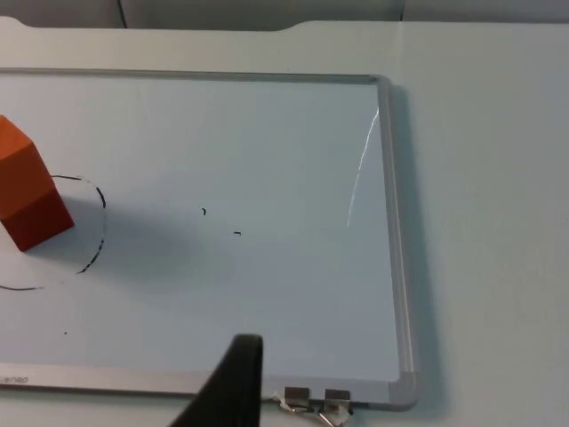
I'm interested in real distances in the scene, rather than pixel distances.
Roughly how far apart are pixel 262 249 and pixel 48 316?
0.179 m

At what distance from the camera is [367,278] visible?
448 millimetres

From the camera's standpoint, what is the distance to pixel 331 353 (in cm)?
40.6

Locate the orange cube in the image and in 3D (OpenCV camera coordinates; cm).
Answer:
(18,164), at (-20.0, -4.9, 41.2)

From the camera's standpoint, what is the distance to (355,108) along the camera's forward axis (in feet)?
1.944

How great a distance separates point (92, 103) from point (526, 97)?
0.482 meters

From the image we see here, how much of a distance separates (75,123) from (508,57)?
0.508 meters

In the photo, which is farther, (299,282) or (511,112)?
(511,112)

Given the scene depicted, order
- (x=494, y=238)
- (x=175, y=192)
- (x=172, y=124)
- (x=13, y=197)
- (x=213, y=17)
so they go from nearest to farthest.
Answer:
(x=13, y=197) → (x=494, y=238) → (x=175, y=192) → (x=172, y=124) → (x=213, y=17)

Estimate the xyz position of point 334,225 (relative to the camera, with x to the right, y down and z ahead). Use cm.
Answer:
(4.6, -0.3, 48.5)

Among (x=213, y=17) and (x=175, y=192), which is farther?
(x=213, y=17)

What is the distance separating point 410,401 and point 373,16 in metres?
0.558

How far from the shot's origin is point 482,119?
0.585m

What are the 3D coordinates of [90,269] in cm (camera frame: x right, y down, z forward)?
(-16.3, 3.4, 45.8)

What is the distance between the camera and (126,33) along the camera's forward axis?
71.7 cm

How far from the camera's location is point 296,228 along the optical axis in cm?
48.3

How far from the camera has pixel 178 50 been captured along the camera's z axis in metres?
0.688

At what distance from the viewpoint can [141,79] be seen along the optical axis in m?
0.636
